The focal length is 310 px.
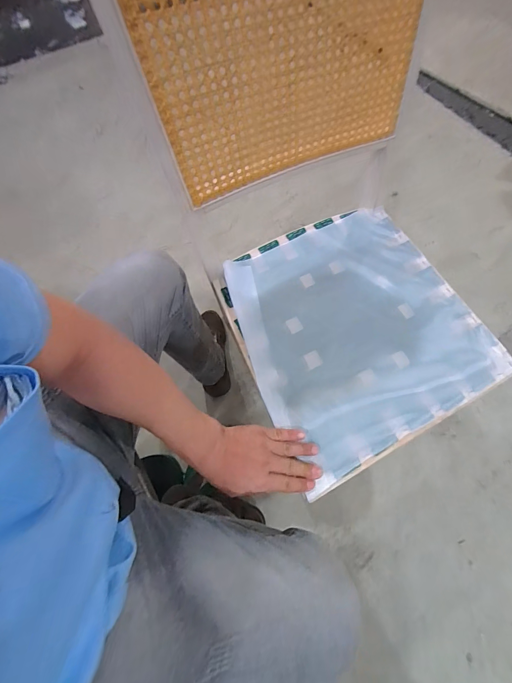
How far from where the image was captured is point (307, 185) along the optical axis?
1158 millimetres

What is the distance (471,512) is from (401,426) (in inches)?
22.81

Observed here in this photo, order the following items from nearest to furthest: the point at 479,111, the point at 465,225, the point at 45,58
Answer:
the point at 465,225, the point at 479,111, the point at 45,58

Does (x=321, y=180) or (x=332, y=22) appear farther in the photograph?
(x=321, y=180)

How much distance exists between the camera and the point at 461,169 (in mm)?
1129

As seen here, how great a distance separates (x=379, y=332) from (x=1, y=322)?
1.779ft

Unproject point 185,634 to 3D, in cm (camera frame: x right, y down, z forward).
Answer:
(-6.9, 29.7, 38.2)

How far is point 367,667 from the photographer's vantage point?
787 mm

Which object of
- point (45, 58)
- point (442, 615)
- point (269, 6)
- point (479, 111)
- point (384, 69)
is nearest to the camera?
point (269, 6)

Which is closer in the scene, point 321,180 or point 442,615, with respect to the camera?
point 442,615

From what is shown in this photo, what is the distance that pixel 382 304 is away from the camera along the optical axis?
596 mm

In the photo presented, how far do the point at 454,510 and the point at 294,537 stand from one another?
0.617 m

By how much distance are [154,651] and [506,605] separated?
90.0 centimetres

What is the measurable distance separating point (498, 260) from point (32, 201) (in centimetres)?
196.5

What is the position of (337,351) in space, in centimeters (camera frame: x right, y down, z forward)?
(15.6, 1.4, 57.9)

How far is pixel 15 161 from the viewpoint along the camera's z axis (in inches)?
56.46

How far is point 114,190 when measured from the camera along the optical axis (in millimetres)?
1336

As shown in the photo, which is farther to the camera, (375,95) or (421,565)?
(421,565)

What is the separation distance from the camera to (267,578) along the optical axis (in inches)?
17.61

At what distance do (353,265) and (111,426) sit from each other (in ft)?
1.692

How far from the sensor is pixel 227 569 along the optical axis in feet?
1.444

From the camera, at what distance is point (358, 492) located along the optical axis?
929mm

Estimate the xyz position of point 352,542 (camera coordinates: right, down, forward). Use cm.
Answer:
(25.9, 51.2, 88.1)
